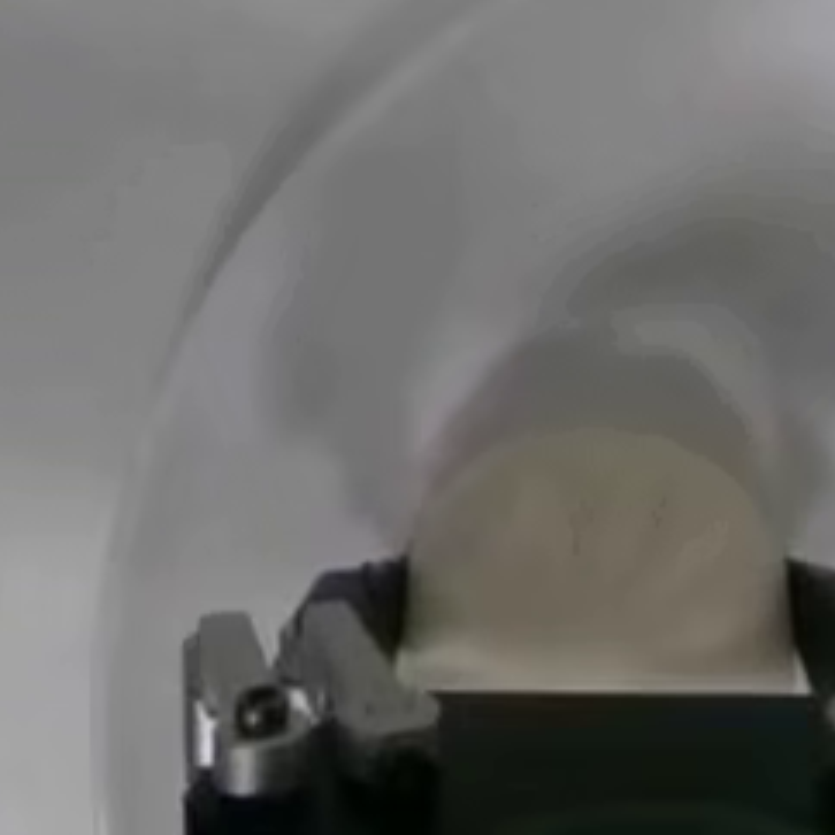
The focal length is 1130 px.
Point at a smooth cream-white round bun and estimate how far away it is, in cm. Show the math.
Location: (595, 557)
Endpoints: (409, 557), (782, 561)
Size in the image = sqrt((782 - 409)^2 + (561 - 557)^2) = 373 px
Physical size: about 7.3 cm
Depth = focal length * physical size / size in the image = 1130 * 7.3 / 373 = 22.1 cm
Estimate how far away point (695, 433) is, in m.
0.235
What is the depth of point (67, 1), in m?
0.238
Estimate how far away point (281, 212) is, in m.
0.220
